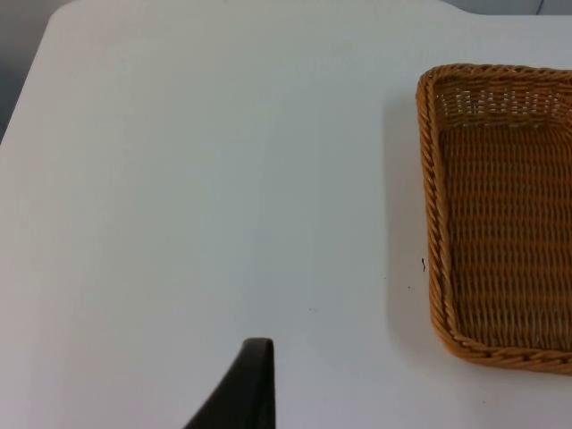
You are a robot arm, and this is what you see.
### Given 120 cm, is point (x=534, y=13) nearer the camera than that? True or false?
True

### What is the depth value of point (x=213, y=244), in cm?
Its depth is about 48.9 cm.

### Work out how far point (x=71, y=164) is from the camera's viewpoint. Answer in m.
The depth is 0.535 m.

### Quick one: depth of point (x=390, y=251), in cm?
I'd say 48.7 cm.

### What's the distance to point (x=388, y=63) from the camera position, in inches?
Roughly 24.3 in.

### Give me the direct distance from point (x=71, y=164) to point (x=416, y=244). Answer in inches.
Somewhere around 13.2 in.

